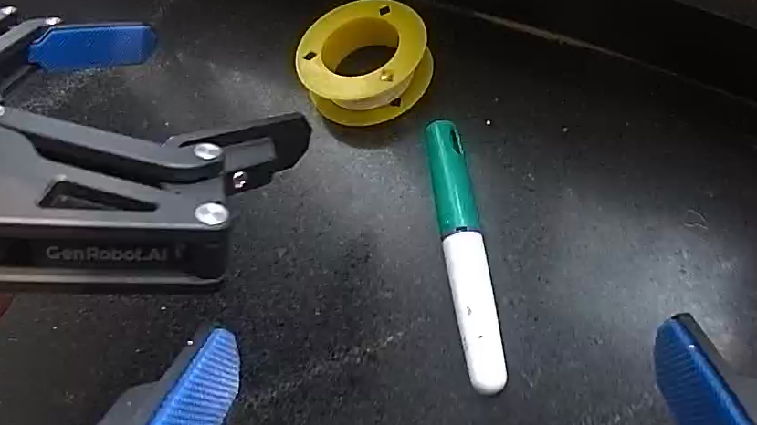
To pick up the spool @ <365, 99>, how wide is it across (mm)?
54 mm
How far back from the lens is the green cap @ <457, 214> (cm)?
19.1 cm
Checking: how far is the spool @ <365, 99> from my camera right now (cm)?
21.5 cm
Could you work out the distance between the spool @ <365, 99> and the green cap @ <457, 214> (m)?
0.060 m
